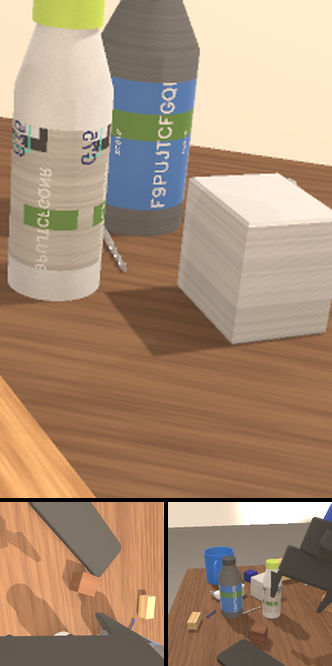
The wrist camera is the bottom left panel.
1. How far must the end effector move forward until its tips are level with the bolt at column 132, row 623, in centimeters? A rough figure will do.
12 cm
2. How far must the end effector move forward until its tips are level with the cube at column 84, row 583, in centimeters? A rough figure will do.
6 cm
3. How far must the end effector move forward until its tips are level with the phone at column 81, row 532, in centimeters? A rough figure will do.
9 cm
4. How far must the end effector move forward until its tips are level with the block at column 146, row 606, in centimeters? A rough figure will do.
12 cm
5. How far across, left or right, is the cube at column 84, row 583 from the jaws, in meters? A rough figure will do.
right 0.05 m
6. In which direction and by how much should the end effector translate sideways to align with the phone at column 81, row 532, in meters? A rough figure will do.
right 0.04 m
